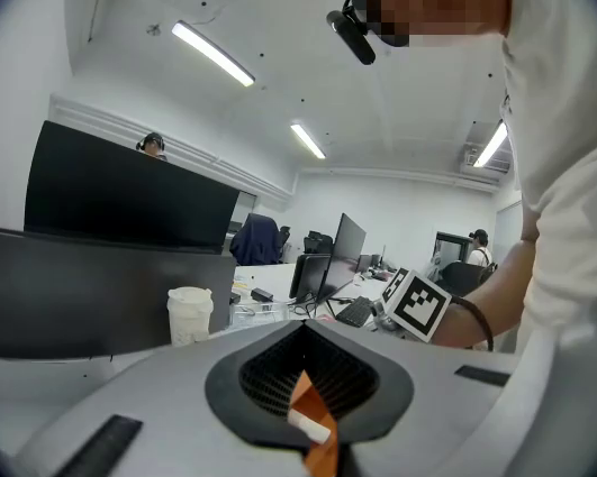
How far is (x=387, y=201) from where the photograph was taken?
3575 mm

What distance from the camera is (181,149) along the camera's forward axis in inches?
91.31

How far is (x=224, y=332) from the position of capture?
475 mm

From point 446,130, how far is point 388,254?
2756mm

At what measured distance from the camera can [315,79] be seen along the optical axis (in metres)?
2.04

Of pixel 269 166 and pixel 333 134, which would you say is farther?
pixel 269 166

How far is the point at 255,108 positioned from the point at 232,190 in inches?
134.10

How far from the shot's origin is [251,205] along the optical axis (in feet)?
14.62

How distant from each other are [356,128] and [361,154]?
93.3cm

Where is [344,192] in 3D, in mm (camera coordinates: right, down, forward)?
(1154, -1157, 4082)

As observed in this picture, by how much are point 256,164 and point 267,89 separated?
1.65 meters

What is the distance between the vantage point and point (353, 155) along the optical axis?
13.071ft

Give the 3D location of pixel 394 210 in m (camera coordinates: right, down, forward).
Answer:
(2.147, -0.627, 3.485)

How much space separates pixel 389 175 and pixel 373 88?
1.98 metres

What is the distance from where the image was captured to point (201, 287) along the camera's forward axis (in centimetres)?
39.3

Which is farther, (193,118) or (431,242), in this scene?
(431,242)

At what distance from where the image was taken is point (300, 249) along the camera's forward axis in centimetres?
451.0

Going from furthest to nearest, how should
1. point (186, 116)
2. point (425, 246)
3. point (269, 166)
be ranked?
point (269, 166)
point (425, 246)
point (186, 116)

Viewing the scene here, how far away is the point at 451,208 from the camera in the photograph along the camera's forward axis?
2.88 m

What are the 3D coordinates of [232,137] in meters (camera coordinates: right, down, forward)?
(-1.377, -2.084, 3.066)

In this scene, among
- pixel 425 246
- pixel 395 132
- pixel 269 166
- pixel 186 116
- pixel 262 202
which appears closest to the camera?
pixel 186 116

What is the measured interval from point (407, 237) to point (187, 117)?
4.91m

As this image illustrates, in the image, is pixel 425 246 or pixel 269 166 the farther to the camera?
pixel 269 166
